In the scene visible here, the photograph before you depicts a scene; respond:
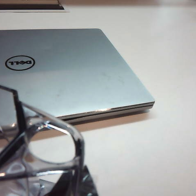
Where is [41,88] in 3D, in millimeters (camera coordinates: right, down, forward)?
(-70, -11, 231)

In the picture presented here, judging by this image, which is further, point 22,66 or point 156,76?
point 156,76

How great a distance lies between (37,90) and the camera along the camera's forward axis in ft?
0.74

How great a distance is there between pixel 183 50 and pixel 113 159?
1.061 ft

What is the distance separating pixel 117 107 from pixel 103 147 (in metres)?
0.05

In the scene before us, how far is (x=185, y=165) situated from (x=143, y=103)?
0.270ft

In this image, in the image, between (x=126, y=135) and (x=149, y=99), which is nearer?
(x=126, y=135)

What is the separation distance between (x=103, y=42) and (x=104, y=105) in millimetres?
165

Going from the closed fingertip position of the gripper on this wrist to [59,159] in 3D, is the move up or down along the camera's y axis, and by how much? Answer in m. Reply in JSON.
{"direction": "down", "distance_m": 0.024}

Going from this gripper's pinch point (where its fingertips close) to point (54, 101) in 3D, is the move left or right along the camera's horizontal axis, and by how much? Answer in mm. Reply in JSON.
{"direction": "left", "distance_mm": 41}

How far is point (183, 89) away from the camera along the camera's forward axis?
0.30 m

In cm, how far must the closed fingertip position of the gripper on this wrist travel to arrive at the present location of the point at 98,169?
9.5

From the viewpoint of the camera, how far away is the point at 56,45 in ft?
1.03

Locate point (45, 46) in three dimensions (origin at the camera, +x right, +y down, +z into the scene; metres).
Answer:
(-0.088, -0.086, 0.309)

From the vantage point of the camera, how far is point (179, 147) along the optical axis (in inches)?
8.50

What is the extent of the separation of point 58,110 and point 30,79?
6.7 centimetres

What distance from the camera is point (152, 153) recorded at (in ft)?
0.67

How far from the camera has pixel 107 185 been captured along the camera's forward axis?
17.3 centimetres

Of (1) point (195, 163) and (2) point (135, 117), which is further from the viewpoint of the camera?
(2) point (135, 117)

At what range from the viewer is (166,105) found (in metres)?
0.27

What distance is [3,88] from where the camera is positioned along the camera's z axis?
0.22 metres

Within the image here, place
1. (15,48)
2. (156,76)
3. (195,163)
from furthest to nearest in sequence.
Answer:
(156,76) → (15,48) → (195,163)

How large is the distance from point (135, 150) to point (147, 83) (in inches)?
5.18

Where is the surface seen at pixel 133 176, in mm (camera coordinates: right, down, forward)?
(35, 77, 183)

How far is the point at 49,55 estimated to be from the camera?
288 millimetres

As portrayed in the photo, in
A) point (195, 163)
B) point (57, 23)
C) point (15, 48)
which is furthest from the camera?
point (57, 23)

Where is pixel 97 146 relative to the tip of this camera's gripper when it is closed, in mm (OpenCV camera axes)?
(10, 15, 108)
